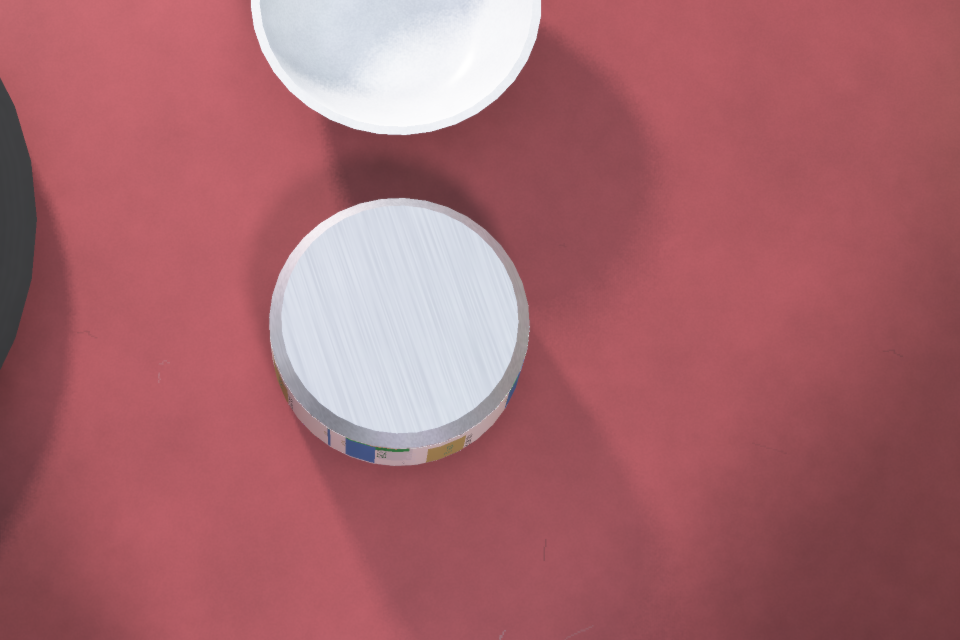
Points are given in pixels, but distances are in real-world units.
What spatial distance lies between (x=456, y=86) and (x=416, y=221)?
6.7 centimetres

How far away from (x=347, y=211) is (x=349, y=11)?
0.089 metres

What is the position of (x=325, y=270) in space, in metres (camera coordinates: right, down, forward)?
(-0.050, -0.016, 0.734)

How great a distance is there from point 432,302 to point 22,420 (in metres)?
0.144

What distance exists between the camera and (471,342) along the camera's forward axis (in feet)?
2.395

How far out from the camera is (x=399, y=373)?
726mm

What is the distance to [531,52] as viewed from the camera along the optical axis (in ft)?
2.615

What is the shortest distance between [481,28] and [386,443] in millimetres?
161

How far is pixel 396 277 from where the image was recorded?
2.410ft

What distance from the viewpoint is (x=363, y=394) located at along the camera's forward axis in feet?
2.373

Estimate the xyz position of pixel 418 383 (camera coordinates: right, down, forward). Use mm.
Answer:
(-20, 20, 725)

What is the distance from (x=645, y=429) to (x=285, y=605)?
13.5 cm

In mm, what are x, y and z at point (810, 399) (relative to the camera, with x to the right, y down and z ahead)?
(113, 27, 768)

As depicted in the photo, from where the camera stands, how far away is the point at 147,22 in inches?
31.17

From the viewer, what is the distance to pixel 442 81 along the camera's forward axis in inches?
31.00

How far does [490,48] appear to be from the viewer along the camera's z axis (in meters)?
0.785

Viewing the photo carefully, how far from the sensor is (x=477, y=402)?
0.725m

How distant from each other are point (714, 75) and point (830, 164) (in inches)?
2.04
